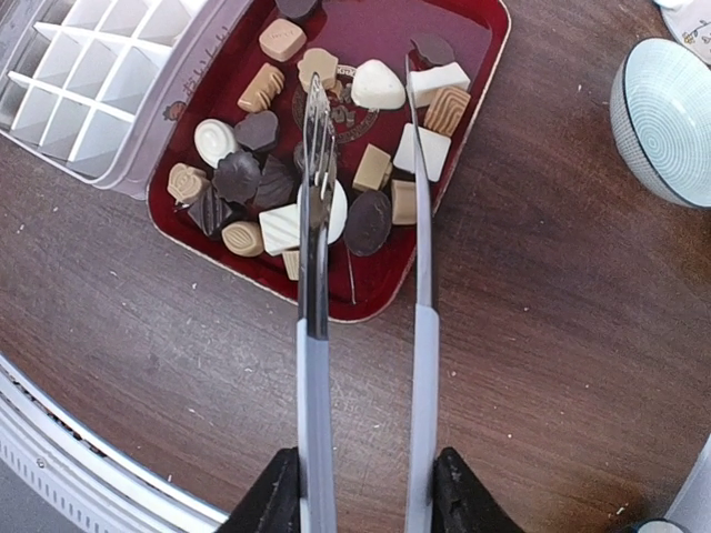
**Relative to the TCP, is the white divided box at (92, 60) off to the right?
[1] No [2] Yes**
[1] No

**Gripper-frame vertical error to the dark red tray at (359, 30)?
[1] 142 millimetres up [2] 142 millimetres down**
[1] 142 millimetres up

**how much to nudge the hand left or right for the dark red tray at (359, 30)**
3 millimetres left

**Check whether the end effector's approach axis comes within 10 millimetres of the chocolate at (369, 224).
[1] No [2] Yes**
[1] No

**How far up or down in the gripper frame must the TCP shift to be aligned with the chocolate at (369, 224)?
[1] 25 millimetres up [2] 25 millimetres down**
[1] 25 millimetres up

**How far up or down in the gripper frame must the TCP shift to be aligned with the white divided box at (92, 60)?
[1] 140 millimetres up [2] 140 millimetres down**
[1] 140 millimetres up

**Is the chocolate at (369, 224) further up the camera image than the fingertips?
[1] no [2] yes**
[2] yes

